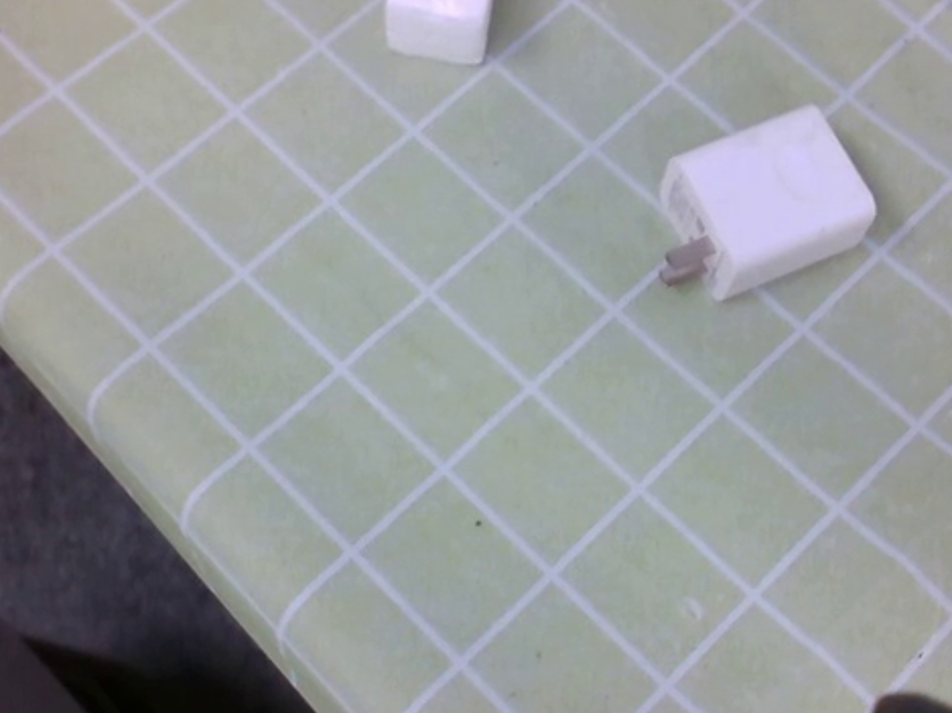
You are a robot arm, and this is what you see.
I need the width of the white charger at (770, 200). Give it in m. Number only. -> 0.057
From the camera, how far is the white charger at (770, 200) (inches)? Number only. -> 15.2
